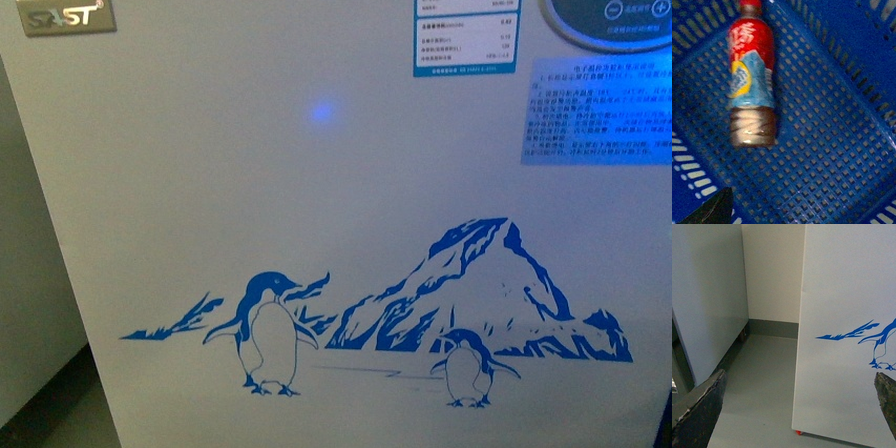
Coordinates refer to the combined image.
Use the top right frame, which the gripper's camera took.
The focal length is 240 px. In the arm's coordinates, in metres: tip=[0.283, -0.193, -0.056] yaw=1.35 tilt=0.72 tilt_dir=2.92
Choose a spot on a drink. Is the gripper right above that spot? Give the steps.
Drink: at (749, 72)
Spot straight below the gripper: (813, 193)
Gap right in the picture ≈ -0.088 m
Gap up in the picture ≈ 0.156 m
Picture right, in the arm's axes = (cos(yaw), sin(yaw)) = (cos(1.35), sin(1.35)) = (0.219, 0.976)
Picture up, in the arm's axes = (-sin(yaw), cos(yaw)) = (-0.976, 0.219)
Move = gap right × picture right + gap up × picture up = -0.088 × (0.219, 0.976) + 0.156 × (-0.976, 0.219) = (-0.172, -0.052) m
New position = tip + move = (0.283, -0.193) + (-0.172, -0.052) = (0.111, -0.245) m
Length of the move = √((-0.172)² + (-0.052)²) = 0.180 m
Lined up (within 0.02 m)? 0.180 ≥ 0.02, so no
